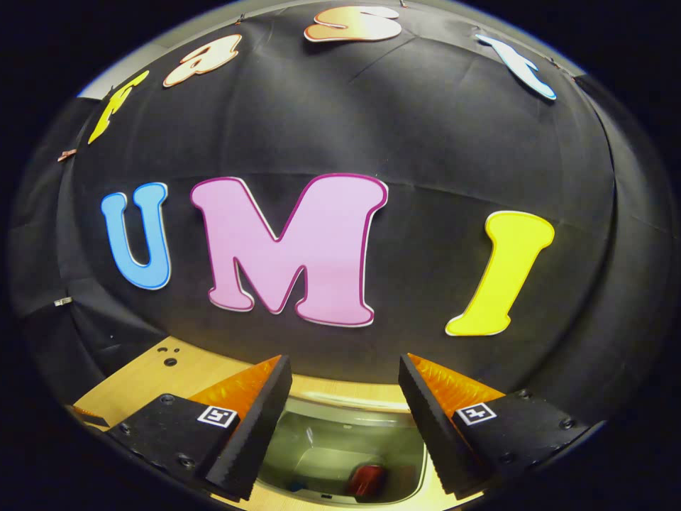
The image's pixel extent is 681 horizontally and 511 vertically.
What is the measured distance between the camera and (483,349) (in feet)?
1.378

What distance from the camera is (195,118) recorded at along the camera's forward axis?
0.979 feet

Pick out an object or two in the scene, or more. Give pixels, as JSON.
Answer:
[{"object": "red pop can", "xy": [366, 480]}]

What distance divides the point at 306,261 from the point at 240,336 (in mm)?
317

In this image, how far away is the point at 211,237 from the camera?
37.9 centimetres

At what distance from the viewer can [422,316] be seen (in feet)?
1.293

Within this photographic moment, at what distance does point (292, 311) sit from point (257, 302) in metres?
0.075

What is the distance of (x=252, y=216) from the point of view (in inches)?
13.89

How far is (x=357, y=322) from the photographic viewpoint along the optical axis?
415 mm

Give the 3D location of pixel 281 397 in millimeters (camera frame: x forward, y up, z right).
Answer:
(104, -92, -34)

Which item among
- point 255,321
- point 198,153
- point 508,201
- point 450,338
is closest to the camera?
point 508,201

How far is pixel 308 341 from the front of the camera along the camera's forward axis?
0.464 metres

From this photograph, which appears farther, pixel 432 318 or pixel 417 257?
pixel 432 318

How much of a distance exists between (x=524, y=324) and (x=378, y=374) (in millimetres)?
385

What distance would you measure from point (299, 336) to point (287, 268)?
0.613ft

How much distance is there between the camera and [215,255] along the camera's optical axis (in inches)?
15.53

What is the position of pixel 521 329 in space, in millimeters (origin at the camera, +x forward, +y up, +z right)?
(378, -189, 417)

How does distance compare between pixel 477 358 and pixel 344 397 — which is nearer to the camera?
pixel 477 358
